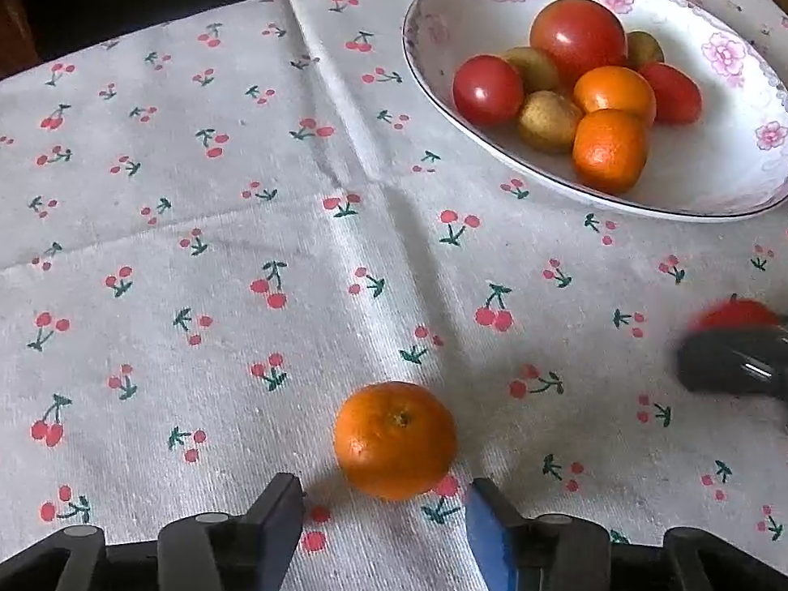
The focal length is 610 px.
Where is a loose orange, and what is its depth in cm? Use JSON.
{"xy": [396, 441], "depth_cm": 15.2}
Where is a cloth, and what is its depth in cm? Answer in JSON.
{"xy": [145, 259], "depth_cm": 20.2}
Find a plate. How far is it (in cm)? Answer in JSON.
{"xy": [753, 179], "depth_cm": 21.2}
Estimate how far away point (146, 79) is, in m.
0.25
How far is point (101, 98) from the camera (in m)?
0.24
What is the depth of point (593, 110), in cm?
21.1
